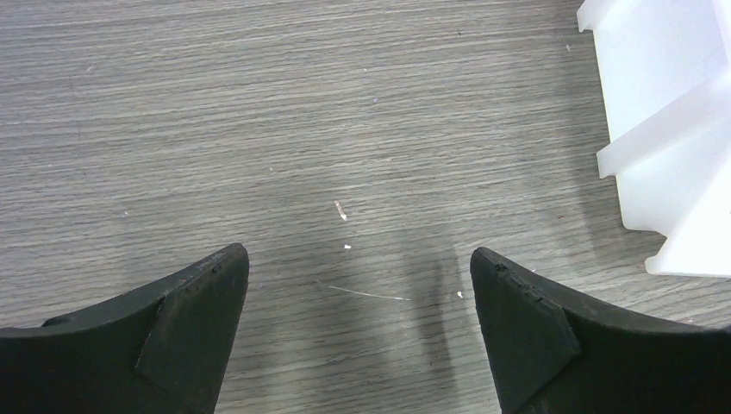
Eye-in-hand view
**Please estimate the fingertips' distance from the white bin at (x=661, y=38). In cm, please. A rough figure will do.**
Roughly 15 centimetres.

